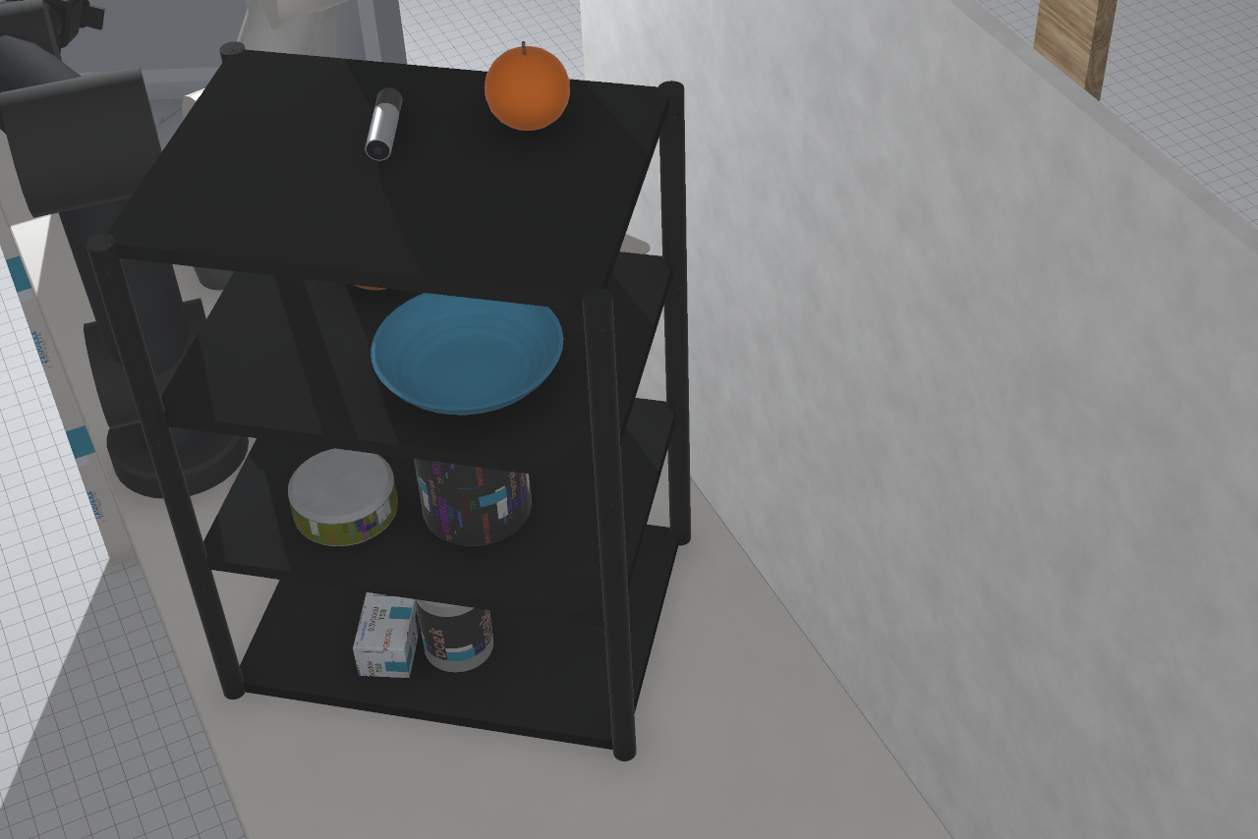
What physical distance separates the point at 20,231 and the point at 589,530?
3.072ft

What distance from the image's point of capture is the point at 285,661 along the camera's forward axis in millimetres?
1560

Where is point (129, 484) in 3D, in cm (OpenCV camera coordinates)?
(-47.8, 6.3, 172.4)

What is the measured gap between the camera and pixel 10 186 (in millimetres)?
2102

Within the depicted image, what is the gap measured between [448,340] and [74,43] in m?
0.861

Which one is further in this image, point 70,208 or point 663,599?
point 663,599

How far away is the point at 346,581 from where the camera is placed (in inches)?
55.72

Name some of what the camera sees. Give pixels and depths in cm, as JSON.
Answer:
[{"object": "bowl", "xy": [465, 352], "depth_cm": 135.7}, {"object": "can", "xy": [342, 497], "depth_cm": 143.0}]

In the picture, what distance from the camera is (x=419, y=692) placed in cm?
153.1

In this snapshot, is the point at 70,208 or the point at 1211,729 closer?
the point at 70,208

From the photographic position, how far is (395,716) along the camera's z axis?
1.528m

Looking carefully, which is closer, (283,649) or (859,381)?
(283,649)

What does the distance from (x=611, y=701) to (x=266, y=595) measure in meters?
0.375

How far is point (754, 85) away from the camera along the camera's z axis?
2.052 m

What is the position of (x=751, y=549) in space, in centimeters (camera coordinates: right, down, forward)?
(17.5, 18.6, 257.6)

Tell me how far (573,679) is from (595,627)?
59mm

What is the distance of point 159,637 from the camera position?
110.26 inches

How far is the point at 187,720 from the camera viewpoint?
2.682 meters
